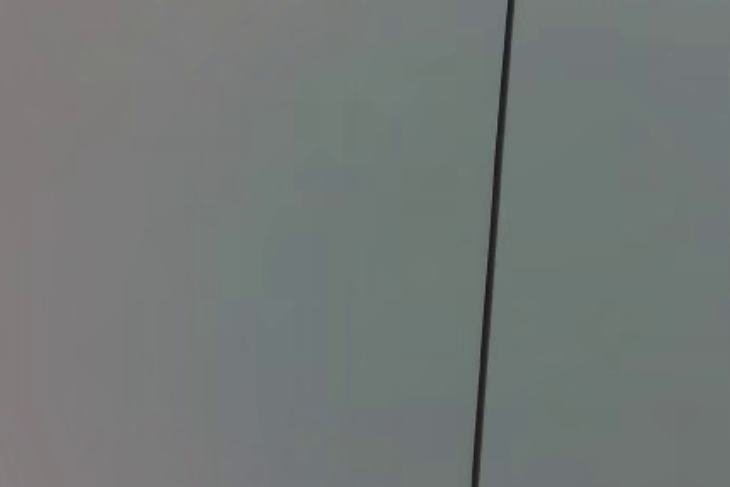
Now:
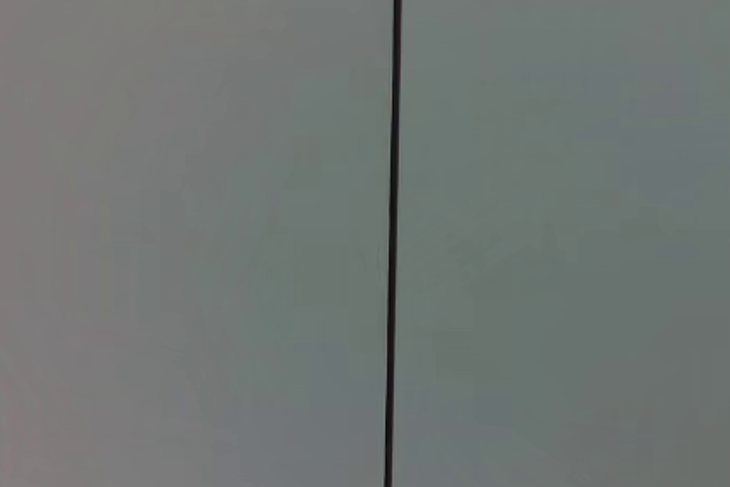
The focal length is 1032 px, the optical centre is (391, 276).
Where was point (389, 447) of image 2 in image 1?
out of view
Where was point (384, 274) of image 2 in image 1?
[470, 426]
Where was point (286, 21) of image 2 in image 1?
[390, 175]
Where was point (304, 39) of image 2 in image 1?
[407, 194]
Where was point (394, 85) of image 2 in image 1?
[490, 243]
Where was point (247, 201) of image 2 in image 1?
[340, 346]
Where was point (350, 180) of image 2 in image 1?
[442, 332]
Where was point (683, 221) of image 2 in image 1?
out of view
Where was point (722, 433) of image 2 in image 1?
out of view
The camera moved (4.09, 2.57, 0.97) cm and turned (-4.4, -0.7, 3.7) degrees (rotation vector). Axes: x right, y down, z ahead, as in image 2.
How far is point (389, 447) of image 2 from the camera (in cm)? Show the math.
Match in image 1: out of view, so can't triangulate
Depth by eye ~ 39.6 cm
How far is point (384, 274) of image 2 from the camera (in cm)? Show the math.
Match in image 1: (470, 426)
Lens distortion: small
Corrected for the turn = (470, 426) rotated by (4.4, 0.7, -3.7) degrees = (489, 340)
Parallax in x = 489 - 384 = 105 px
Pixels from centre = 489 - 391 = 98 px
Depth = (focal length * move right - pixels from centre * move ahead) / parallax = (1032 * 4.09 - 98 * 0.97) / 105 = (4220.88 - 95.06) / 105 = 4125.82 / 105 = 39.3 cm
